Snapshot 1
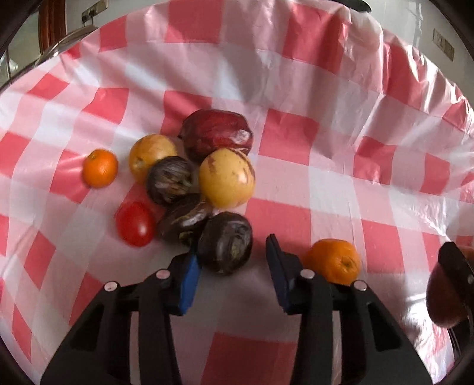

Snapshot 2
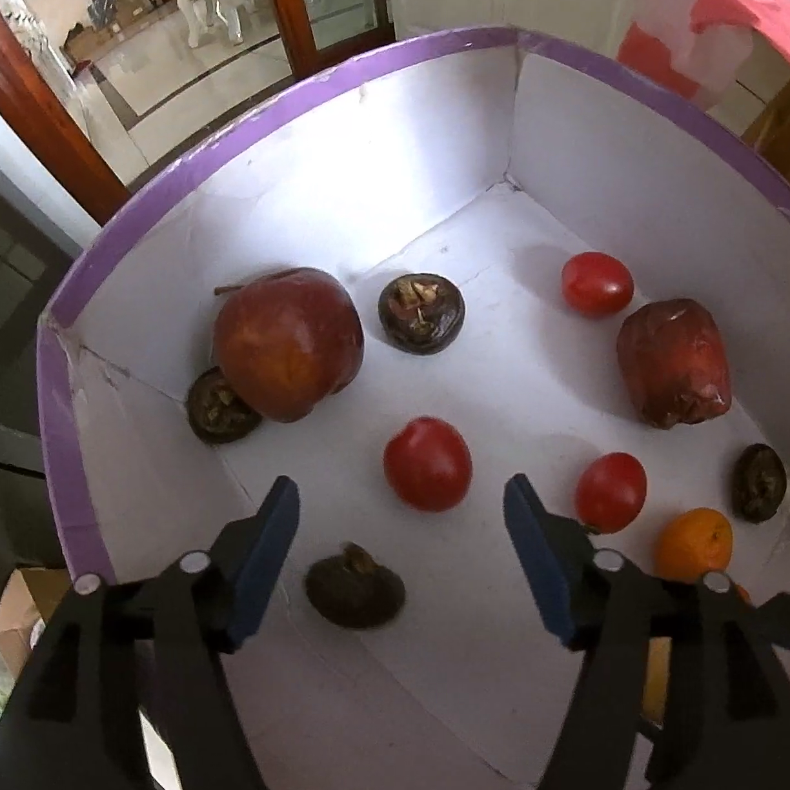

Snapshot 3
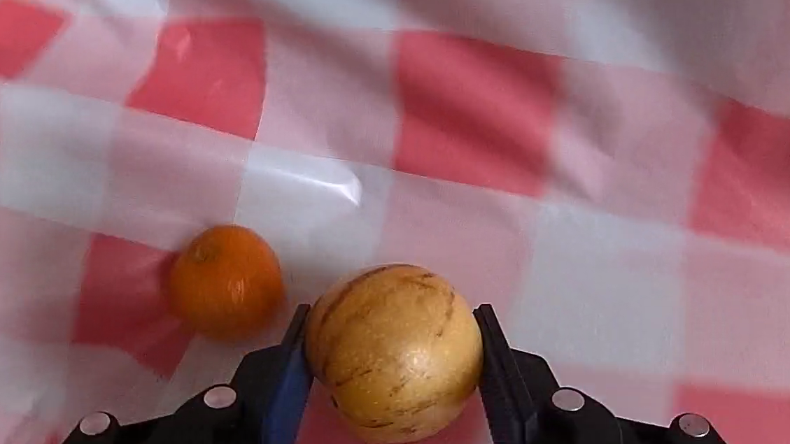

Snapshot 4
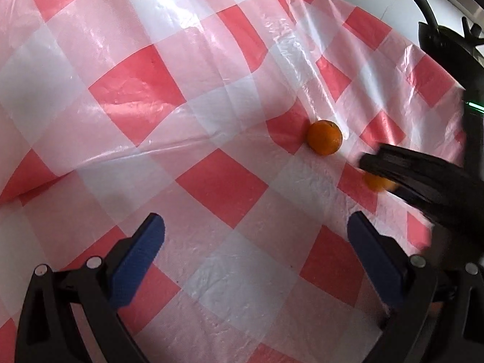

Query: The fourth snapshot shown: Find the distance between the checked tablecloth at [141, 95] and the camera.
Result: It's roughly 135 mm from the lens.
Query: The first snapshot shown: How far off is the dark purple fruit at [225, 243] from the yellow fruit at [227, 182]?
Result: It comes to 40 mm.
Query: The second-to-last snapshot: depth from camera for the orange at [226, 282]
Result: Looks like 137 mm.
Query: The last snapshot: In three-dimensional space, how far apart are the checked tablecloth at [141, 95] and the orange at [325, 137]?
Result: About 182 mm apart.
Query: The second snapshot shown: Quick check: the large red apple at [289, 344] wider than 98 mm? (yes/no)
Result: no
